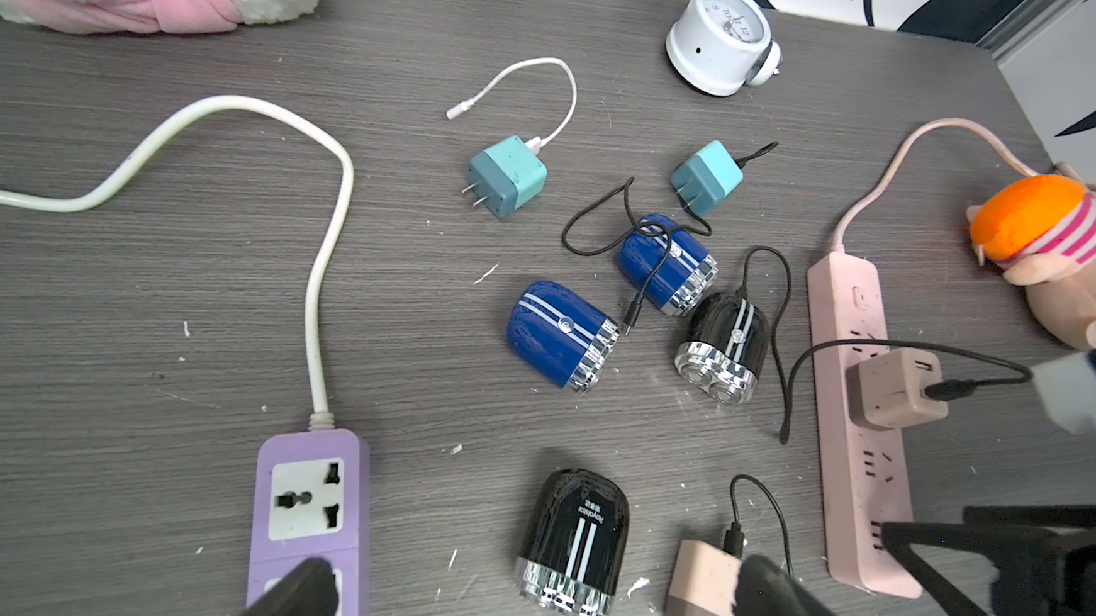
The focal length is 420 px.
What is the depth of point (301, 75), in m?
0.332
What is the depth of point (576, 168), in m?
0.358
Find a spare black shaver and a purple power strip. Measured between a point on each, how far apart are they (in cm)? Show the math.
Spare black shaver: pixel (572, 535), depth ≈ 22.6 cm
Purple power strip: pixel (304, 502), depth ≈ 20.9 cm
Difference in the image plane ≈ 13.7 cm
Depth difference = 22.6 - 20.9 = 1.7 cm
Total distance = √(difference in the image plane² + depth difference²) = √(13.7² + 1.7²) = 13.8 cm
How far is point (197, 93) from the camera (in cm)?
30.7
